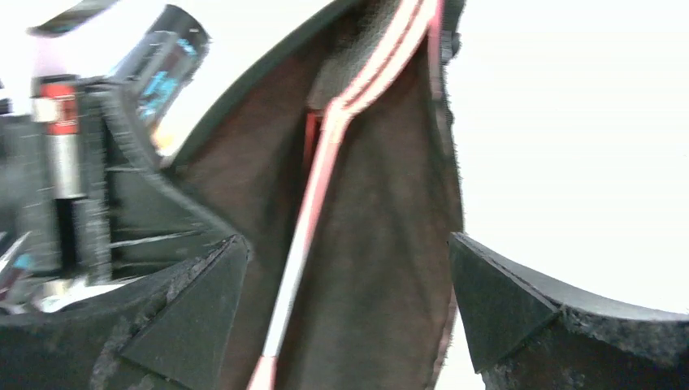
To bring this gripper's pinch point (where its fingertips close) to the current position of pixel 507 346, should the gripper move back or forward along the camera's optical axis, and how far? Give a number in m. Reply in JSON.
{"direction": "back", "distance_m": 0.056}

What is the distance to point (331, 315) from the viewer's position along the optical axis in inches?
12.25

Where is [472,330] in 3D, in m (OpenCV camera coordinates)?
(0.043, 0.045, 0.121)

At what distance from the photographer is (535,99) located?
39.6 cm

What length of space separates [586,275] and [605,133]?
0.517 ft

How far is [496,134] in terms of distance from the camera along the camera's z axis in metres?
0.39

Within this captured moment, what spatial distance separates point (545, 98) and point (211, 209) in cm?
37.6

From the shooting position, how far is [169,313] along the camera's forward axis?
86 mm

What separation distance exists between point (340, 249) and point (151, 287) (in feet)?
0.77

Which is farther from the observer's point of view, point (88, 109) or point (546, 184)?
point (546, 184)

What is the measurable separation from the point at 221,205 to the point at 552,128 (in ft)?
1.15

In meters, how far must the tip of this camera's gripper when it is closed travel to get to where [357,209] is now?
0.17

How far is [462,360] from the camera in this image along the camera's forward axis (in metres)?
0.30

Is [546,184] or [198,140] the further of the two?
[546,184]

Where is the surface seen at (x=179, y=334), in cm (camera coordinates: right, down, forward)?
(-4.4, 3.5, 9.1)

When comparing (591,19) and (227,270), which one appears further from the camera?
(591,19)

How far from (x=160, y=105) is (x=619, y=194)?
53.3 cm

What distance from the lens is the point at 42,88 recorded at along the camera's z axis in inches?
5.53

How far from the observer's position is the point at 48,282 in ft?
0.53

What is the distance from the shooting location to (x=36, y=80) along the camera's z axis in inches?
5.65

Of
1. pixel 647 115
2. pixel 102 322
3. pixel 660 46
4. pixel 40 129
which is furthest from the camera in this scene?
pixel 660 46

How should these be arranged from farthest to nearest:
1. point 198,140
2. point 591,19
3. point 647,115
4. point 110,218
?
point 591,19
point 647,115
point 198,140
point 110,218

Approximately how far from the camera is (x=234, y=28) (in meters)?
0.52

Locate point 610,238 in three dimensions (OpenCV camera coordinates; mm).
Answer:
(247, 37, 327)

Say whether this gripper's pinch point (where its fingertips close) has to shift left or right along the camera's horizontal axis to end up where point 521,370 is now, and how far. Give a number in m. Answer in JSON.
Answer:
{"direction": "right", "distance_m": 0.044}

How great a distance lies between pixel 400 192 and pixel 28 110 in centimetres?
24.9

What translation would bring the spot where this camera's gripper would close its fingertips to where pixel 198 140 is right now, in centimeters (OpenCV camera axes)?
(-8.6, -5.3, 5.5)
